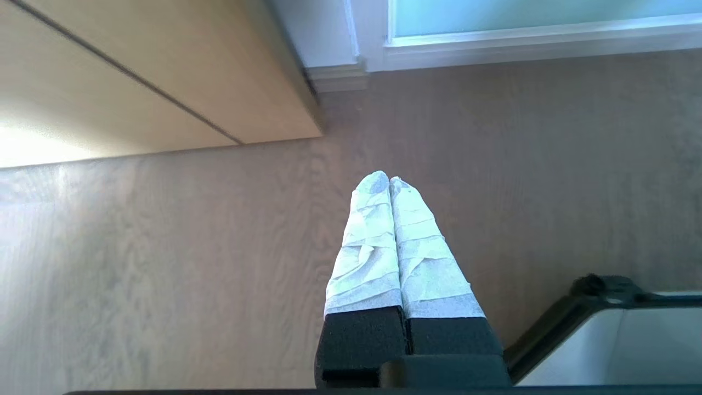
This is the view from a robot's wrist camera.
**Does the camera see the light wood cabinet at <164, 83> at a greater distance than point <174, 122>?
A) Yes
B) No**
B

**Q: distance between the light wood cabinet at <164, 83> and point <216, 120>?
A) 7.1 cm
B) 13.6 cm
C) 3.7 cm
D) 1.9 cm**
B

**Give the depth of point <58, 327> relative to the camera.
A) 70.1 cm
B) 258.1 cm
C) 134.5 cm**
A

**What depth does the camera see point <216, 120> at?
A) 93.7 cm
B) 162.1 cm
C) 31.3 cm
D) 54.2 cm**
D

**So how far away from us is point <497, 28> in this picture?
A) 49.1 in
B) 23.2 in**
B

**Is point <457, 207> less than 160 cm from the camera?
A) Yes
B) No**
A

